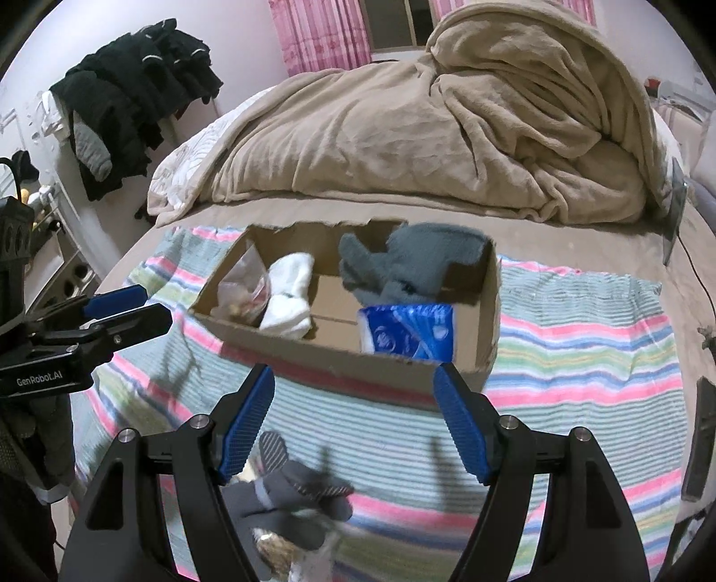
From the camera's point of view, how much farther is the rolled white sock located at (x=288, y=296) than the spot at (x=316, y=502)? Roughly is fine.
It's 0.10 m deeper.
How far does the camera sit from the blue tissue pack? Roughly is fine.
I'd estimate 0.19 m.
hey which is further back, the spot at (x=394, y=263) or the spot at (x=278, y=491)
It would be the spot at (x=394, y=263).
